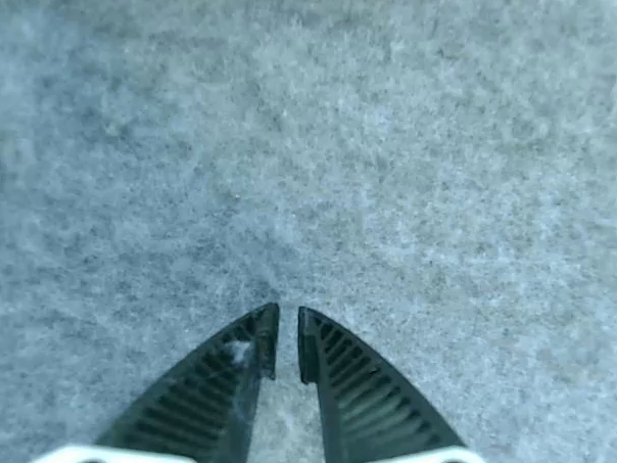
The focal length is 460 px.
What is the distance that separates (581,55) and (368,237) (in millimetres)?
95

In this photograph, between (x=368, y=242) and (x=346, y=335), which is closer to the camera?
(x=346, y=335)

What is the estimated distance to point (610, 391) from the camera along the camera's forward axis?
0.138m

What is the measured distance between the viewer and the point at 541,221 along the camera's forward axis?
0.468 ft

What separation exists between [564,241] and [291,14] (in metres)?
0.111

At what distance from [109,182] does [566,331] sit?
14.3cm

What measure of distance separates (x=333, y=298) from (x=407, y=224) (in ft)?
0.104

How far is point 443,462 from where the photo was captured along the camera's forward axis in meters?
0.075

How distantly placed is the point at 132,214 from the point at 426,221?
3.41 inches

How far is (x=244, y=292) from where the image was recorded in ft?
0.437

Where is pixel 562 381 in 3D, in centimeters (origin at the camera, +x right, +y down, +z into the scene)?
(7.7, 4.5, 13.8)

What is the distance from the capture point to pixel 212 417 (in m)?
0.087

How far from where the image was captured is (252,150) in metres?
0.138

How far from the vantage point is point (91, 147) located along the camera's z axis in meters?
0.135

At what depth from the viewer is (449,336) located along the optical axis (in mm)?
137

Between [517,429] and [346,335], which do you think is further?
[517,429]

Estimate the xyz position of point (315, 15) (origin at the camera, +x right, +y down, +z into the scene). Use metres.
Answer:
(0.002, -0.068, 0.145)

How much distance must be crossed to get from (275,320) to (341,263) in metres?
0.029

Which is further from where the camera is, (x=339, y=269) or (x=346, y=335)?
(x=339, y=269)

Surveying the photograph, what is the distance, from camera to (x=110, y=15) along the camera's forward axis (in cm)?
14.1

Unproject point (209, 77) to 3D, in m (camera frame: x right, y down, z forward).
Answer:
(-0.030, -0.047, 0.140)
